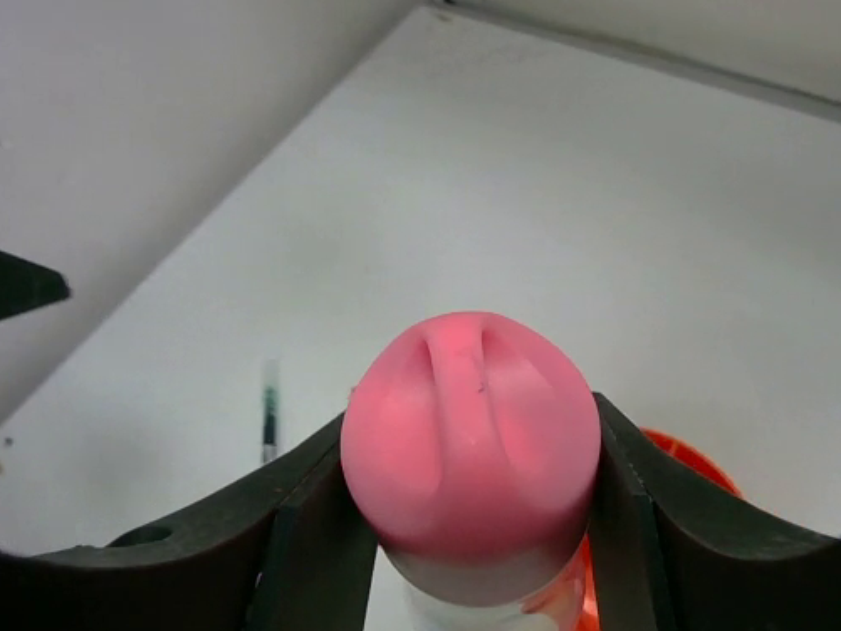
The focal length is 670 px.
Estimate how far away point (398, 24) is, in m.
0.809
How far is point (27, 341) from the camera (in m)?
0.699
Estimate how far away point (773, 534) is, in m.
0.071
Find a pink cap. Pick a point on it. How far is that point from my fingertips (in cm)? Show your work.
Where the fingertips would meet: pixel (484, 409), depth ≈ 14.9 cm
Pink cap: pixel (469, 432), depth ≈ 9.1 cm
Ahead = object depth - fingertip depth = 9.1 - 14.9 = -5.8 cm
Right of the fingertips ≈ 0.0 cm
Down from the fingertips ≈ -0.4 cm
Total distance = √(ahead² + right² + down²) = √((-5.8)² + 0.0² + (-0.4)²) = 5.8 cm
